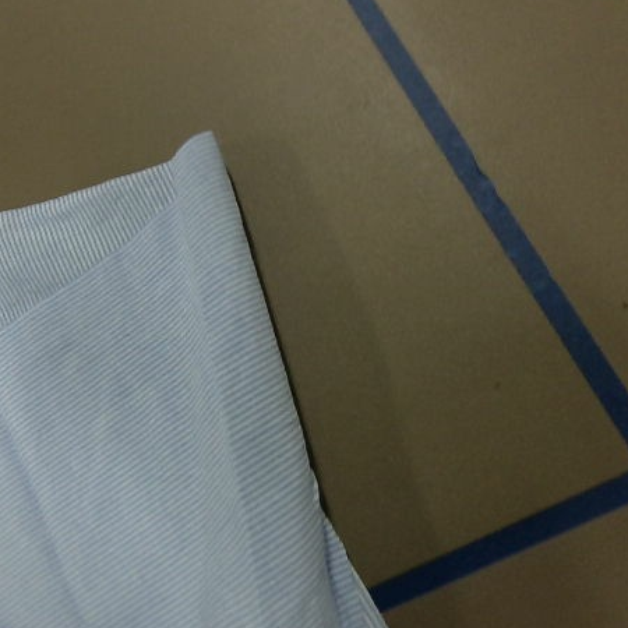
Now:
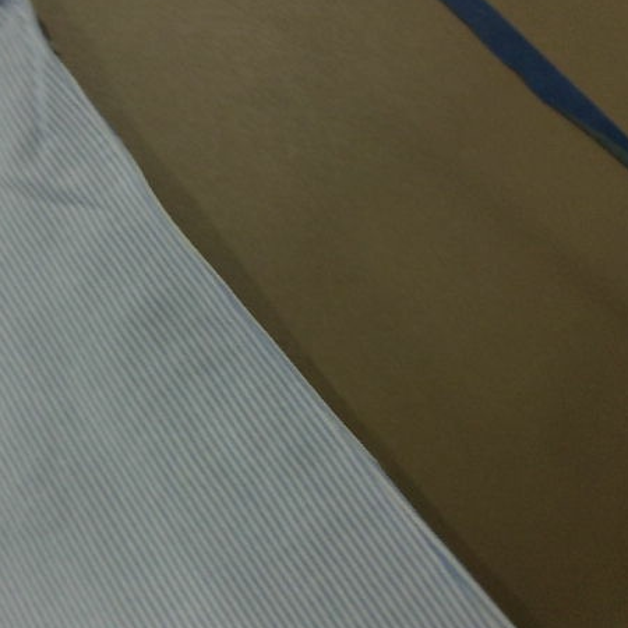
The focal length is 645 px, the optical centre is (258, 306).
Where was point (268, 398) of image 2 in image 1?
out of view
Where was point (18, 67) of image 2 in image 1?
out of view
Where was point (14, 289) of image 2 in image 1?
out of view
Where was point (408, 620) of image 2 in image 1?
out of view
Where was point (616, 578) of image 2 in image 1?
out of view
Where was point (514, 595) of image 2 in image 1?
out of view
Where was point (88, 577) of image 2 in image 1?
out of view
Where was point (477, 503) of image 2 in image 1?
out of view
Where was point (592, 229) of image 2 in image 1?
out of view
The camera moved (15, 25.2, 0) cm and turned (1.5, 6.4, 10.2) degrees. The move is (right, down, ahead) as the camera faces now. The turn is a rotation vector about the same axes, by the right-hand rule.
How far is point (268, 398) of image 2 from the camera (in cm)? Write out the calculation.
Same point in image 1: out of view, so can't triangulate
Estimated depth ≈ 19.8 cm
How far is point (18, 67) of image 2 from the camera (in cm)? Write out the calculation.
Same point in image 1: out of view, so can't triangulate
Estimated depth ≈ 23.5 cm
